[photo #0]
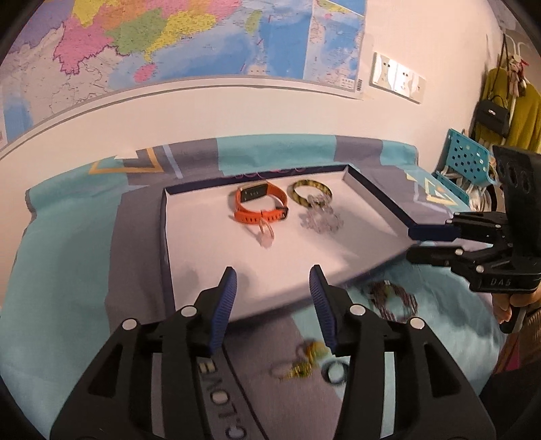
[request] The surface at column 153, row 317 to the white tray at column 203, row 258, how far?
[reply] 0.08 m
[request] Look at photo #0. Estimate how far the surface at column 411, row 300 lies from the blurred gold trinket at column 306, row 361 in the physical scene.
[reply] 0.14 m
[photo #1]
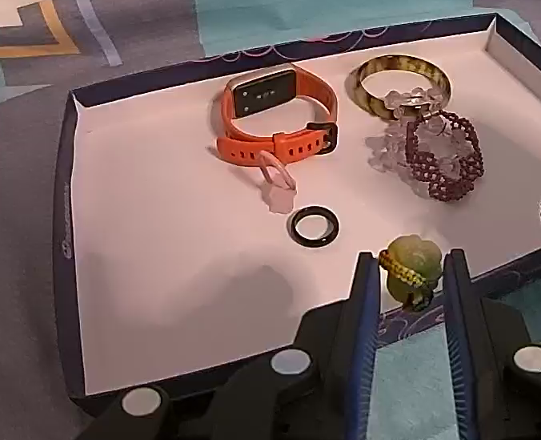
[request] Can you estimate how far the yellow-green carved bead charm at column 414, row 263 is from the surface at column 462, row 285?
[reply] 0.02 m
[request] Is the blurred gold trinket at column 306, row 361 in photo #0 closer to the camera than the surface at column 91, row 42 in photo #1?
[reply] yes
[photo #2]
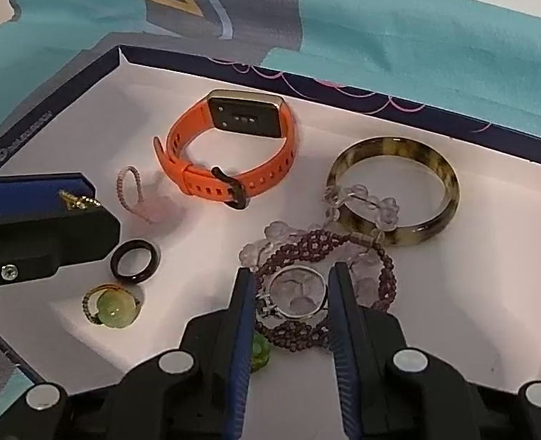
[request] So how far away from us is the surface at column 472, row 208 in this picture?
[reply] 0.19 m
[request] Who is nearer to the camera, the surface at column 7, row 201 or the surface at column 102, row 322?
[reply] the surface at column 7, row 201
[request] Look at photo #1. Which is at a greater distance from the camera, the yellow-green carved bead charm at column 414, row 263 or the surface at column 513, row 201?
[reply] the surface at column 513, row 201
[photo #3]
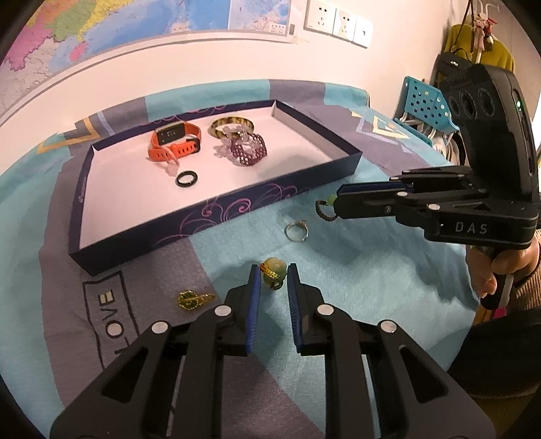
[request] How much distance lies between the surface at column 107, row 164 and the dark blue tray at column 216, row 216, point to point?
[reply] 0.19 m
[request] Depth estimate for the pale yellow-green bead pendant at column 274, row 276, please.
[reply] 0.12 m
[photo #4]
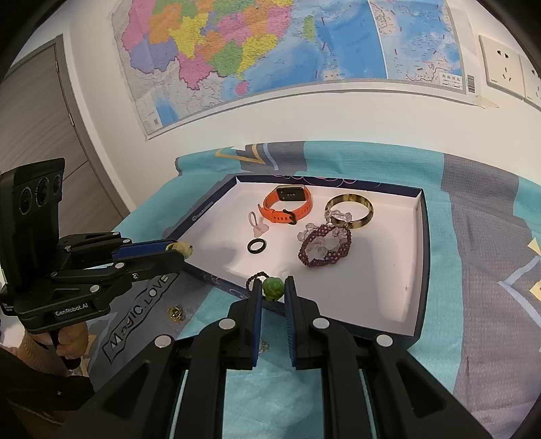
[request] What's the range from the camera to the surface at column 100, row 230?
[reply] 1.05 m
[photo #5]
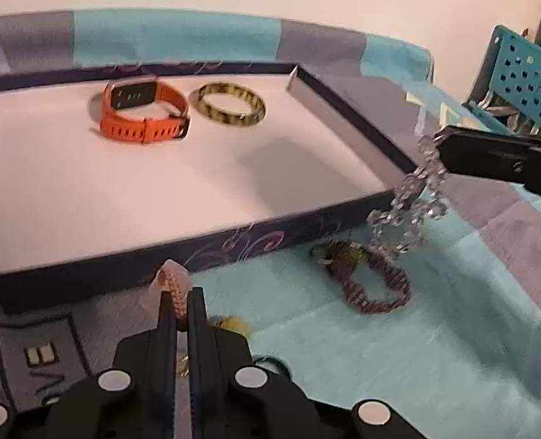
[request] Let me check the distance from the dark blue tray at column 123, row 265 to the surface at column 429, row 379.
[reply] 0.18 m
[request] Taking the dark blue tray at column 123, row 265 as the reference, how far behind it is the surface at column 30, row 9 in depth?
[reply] 0.13 m
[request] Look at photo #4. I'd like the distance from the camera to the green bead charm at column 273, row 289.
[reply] 0.12 m
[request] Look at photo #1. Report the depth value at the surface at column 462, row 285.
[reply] 0.10 m
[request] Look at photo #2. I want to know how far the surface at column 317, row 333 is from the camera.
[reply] 0.16 m
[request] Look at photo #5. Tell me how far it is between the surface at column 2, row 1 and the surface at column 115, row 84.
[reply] 0.17 m
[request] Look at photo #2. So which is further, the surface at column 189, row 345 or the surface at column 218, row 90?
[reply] the surface at column 218, row 90
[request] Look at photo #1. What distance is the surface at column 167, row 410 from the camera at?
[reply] 0.08 m
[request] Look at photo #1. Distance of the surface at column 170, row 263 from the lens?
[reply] 0.22 m
